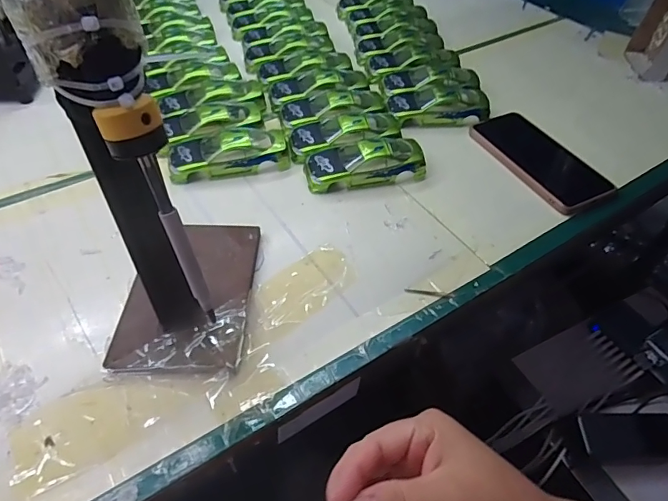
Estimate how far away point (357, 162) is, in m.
0.493
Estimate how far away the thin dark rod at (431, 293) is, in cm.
41.7
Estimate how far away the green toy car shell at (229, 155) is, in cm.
51.3
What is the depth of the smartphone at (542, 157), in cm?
53.9
